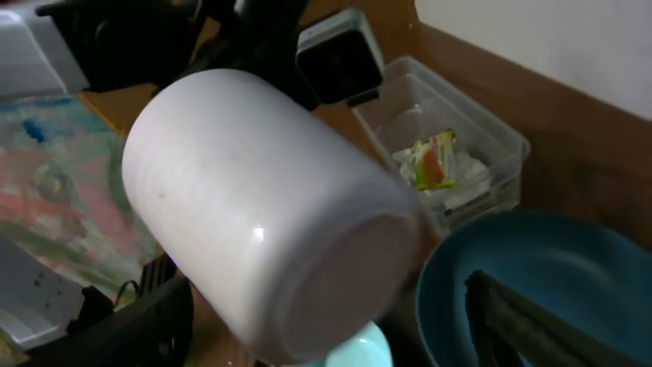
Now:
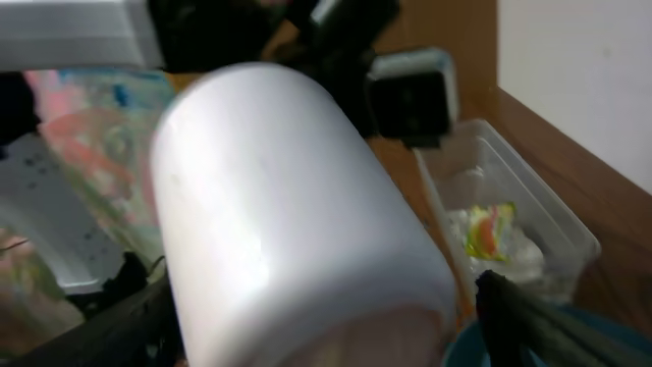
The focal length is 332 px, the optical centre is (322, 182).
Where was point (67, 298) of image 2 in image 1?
[27, 352]
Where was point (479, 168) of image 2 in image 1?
[416, 105]
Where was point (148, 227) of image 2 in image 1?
[116, 258]
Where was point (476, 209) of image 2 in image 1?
[418, 144]
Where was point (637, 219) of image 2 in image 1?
[561, 112]
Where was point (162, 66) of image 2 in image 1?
moved
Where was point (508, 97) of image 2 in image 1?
[429, 28]
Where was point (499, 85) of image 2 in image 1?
[419, 18]
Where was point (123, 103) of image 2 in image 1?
[41, 138]
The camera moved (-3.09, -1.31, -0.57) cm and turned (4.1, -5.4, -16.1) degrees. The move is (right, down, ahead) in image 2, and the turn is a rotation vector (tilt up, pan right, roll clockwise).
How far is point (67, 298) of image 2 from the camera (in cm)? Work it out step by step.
Same point in image 1: (27, 352)
Lens distortion: small
Without the rotation = (27, 352) rotated by (-4.1, 5.4, 16.1) degrees = (36, 286)
Disparity in x = 36 - 67 = -31 px
Pixels from centre = 36 - 322 = -286 px
Depth = (focal length * move right - pixels from centre * move ahead) / disparity = (332 * (-3.09) - (-286) * (-0.57)) / (-31) = (-1025.88 - 163.02) / (-31) = -1188.9 / (-31) = 38.4 cm
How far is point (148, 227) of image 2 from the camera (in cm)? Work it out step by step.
Same point in image 1: (116, 258)
Lens distortion: small
Without the rotation = (116, 258) rotated by (-4.1, 5.4, 16.1) degrees = (139, 224)
Disparity in x = 139 - 148 = -9 px, too small to triangulate
Depth ~ 113.9 cm
